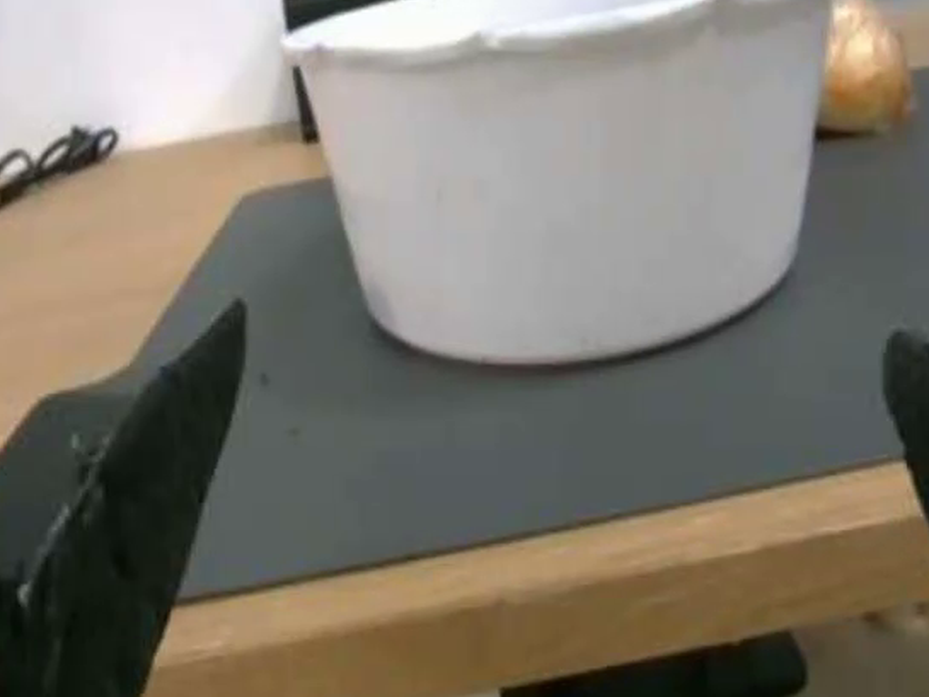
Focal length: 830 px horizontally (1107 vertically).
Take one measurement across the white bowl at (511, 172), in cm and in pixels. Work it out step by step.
Physical size ≈ 18.0 cm
Edge pixels: (338, 200), (813, 124)
Size in the image = sqrt((813 - 338)^2 + (200 - 124)^2) = 481 px
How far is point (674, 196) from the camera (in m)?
0.28
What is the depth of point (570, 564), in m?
0.23
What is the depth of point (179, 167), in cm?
72.7
